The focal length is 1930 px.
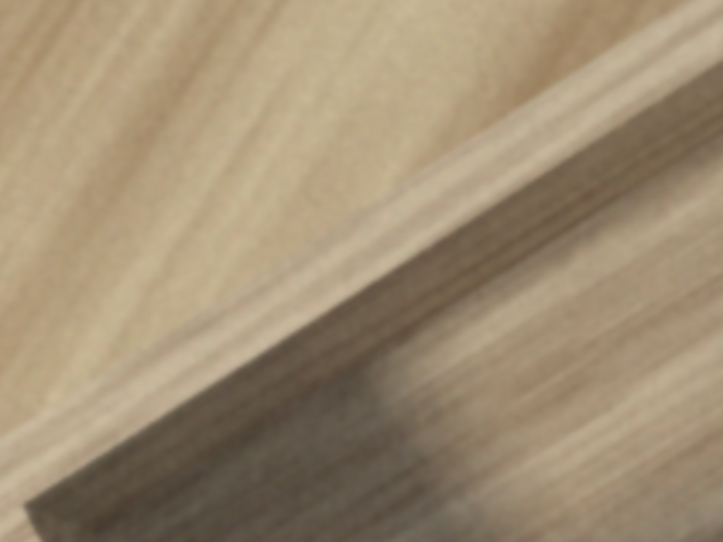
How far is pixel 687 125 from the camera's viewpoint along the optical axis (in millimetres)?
132

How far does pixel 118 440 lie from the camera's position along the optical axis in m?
0.126

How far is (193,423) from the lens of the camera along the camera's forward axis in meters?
0.131

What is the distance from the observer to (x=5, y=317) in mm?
149
